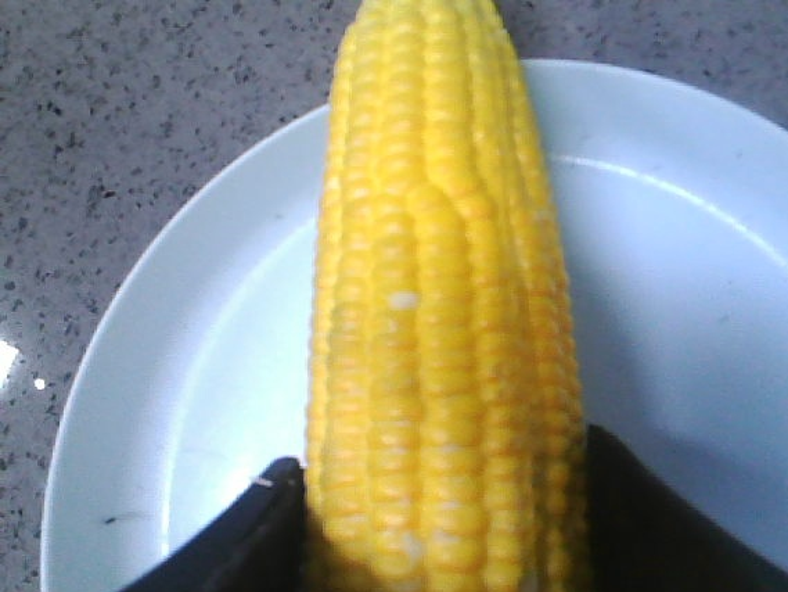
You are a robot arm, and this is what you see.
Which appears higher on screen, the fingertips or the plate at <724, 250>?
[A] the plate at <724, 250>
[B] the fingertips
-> A
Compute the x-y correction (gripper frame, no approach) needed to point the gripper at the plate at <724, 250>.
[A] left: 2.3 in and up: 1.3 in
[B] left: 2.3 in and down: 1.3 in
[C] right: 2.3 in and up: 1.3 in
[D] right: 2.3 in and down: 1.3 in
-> C
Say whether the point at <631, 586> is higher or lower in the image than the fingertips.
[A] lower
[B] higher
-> A
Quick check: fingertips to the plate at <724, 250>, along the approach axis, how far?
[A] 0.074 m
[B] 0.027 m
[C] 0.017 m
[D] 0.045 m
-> D
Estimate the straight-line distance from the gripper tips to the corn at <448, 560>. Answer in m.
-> 0.023 m
